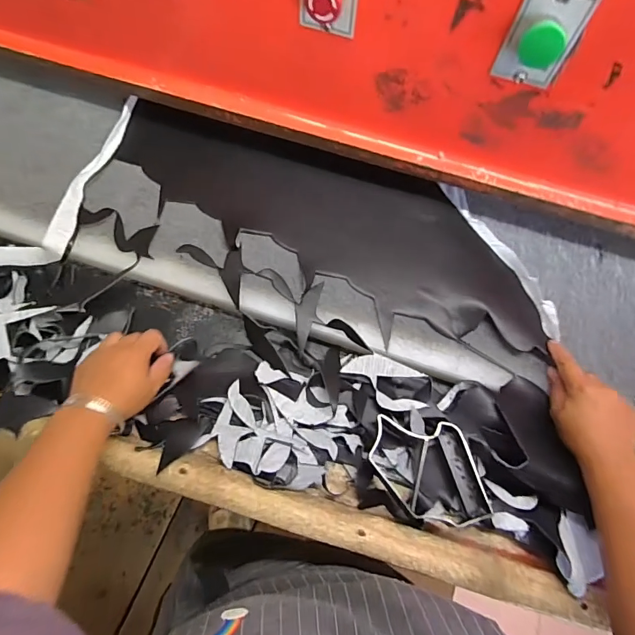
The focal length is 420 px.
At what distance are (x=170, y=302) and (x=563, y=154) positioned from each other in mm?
539

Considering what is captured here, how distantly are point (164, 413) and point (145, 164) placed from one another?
367mm

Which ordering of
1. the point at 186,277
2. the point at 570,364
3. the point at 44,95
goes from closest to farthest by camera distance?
the point at 570,364, the point at 186,277, the point at 44,95

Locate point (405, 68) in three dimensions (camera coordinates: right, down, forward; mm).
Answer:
(99, -280, 471)

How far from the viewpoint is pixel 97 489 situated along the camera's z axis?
4.077ft

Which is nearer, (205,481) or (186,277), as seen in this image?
(205,481)

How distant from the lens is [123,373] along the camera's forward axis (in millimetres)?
459

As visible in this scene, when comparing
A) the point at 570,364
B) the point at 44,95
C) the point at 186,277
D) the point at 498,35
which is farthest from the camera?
the point at 44,95

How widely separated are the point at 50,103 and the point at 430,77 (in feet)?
1.86

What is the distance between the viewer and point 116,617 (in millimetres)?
1106

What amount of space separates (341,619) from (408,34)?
51.9cm

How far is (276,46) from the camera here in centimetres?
49.1

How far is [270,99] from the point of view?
0.56 metres

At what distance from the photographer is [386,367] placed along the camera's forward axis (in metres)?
0.53

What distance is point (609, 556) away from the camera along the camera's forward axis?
1.320 ft

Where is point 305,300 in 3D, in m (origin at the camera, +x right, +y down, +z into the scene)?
(-0.015, -0.023, 0.553)

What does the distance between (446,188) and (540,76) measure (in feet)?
0.68

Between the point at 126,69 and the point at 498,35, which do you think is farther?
the point at 126,69

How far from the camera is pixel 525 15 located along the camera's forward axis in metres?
0.38

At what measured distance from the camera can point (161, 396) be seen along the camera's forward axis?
494mm

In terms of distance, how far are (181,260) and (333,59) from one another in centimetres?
31.1

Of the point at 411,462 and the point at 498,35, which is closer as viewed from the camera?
the point at 498,35

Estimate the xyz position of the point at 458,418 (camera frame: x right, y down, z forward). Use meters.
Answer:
(0.168, 0.120, 0.497)
